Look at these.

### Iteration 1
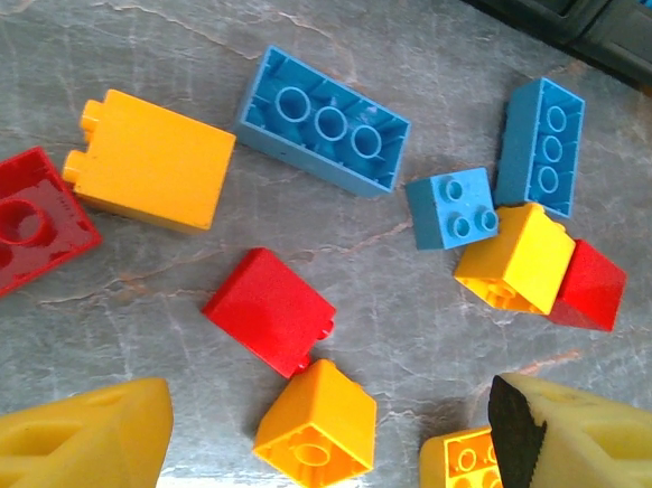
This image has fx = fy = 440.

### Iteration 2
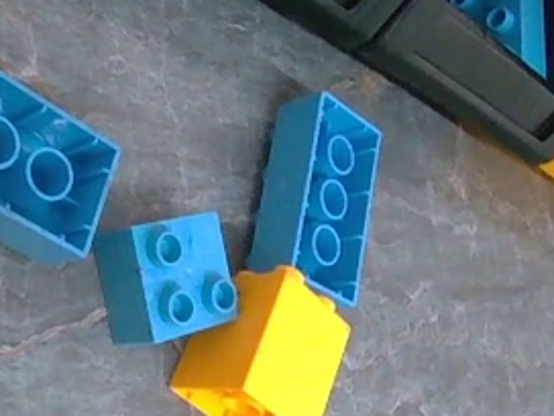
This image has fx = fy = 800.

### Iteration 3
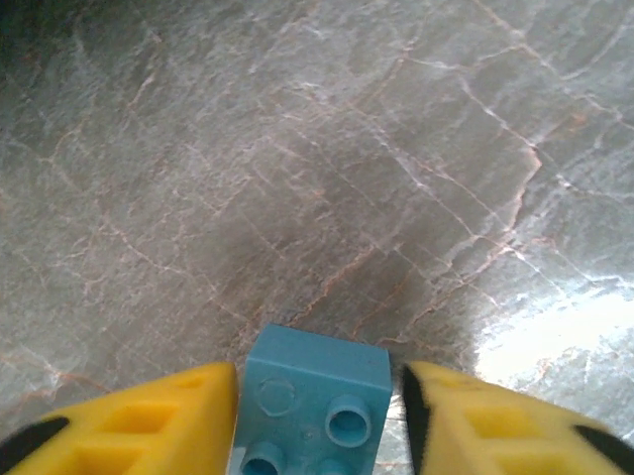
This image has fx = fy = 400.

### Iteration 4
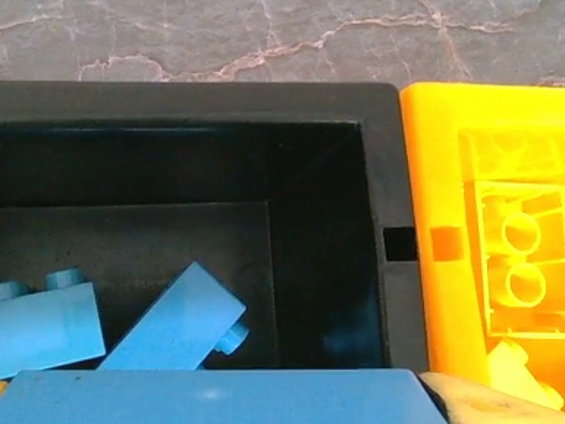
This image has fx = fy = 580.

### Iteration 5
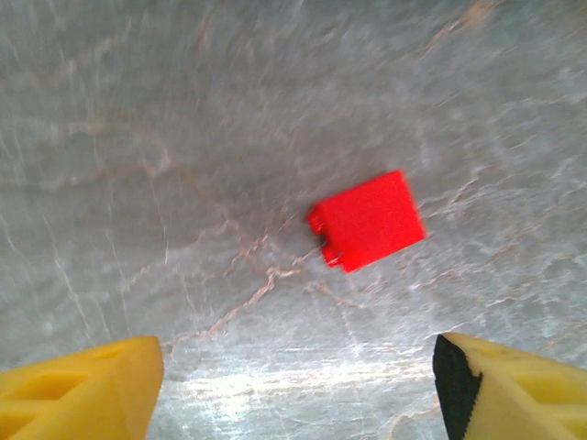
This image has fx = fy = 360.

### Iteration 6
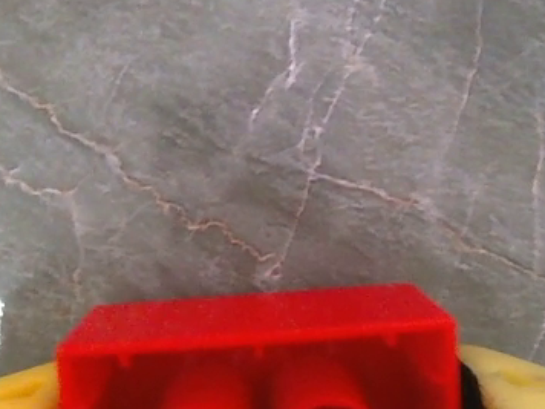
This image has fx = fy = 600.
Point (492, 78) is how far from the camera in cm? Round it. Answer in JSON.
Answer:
{"estimate_cm": 9}
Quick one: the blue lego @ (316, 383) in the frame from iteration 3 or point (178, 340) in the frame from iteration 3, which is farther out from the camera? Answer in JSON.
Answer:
{"estimate": "point (178, 340) in the frame from iteration 3"}
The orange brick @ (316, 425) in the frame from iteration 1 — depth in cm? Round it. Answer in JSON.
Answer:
{"estimate_cm": 15}
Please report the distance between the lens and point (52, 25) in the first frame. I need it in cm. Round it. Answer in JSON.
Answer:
{"estimate_cm": 15}
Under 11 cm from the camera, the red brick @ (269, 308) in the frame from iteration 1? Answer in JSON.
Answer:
{"estimate": false}
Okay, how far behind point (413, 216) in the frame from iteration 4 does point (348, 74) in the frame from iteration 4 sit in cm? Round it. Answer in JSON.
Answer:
{"estimate_cm": 9}
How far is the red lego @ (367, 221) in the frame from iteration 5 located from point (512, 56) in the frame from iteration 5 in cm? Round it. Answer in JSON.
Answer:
{"estimate_cm": 11}
